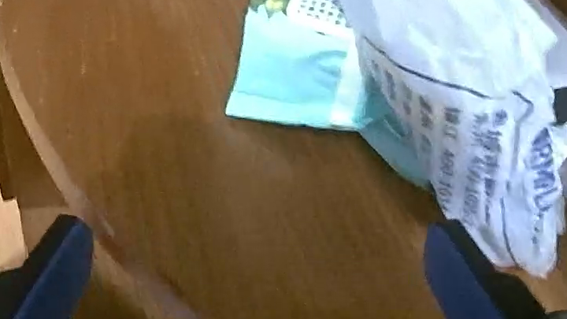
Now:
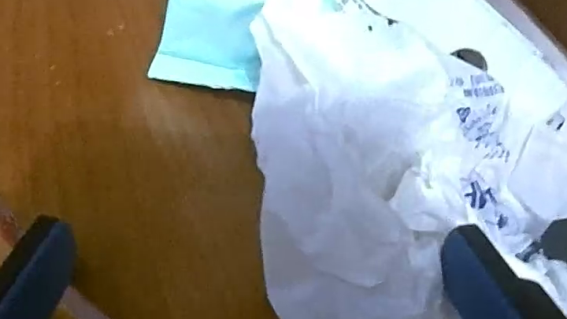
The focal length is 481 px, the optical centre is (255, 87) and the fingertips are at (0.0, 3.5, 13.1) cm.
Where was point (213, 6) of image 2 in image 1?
[282, 53]
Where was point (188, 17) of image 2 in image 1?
[261, 61]
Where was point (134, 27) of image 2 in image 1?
[211, 64]
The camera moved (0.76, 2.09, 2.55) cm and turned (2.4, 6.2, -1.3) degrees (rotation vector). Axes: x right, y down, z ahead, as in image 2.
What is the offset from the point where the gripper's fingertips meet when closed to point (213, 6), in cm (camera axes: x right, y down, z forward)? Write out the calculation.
Match in image 1: (282, 53)
Lens distortion: small
Corrected for the turn = (282, 53) rotated by (-2.4, -6.2, 1.3) degrees = (230, 73)
Disparity in y = 73 - 6 = 67 px
Pixels from centre = 73 - 87 = -14 px
Depth = (focal length * move down - pixels from centre * move ahead) / disparity = (481 * 2.09 - (-14) * 2.55) / 67 = (1005.29 - (-35.7)) / 67 = 1040.99 / 67 = 15.5 cm
Right of the camera = (x - centre x) * depth / focal length = (213 - 255) * 15.5 / 481 = -1.4 cm
Down from the camera = (y - centre y) * depth / focal length = (6 - 87) * 15.5 / 481 = -2.6 cm
From the fingertips = (right, down, depth) - fingertips = (-1.4, -2.6, 15.5) - (0.0, 3.5, 13.1) = (-1.4, -6.1, 2.4) cm
Between the fingers? no
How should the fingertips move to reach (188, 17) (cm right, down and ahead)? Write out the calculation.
Match in image 1: (261, 61)
Lens distortion: small
Corrected for the turn = (261, 61) rotated by (-2.4, -6.2, 1.3) degrees = (209, 81)
Disparity in y = 81 - 17 = 64 px
Pixels from centre = 81 - 87 = -6 px
Depth = (focal length * move down - pixels from centre * move ahead) / disparity = (481 * 2.09 - (-6) * 2.55) / 64 = (1005.29 - (-15.3)) / 64 = 1020.59 / 64 = 15.9 cm
Right of the camera = (x - centre x) * depth / focal length = (188 - 255) * 15.9 / 481 = -2.2 cm
Down from the camera = (y - centre y) * depth / focal length = (17 - 87) * 15.9 / 481 = -2.3 cm
From the fingertips = (right, down, depth) - fingertips = (-2.2, -2.3, 15.9) - (0.0, 3.5, 13.1) = (-2.2, -5.8, 2.8) cm
Between the fingers? no
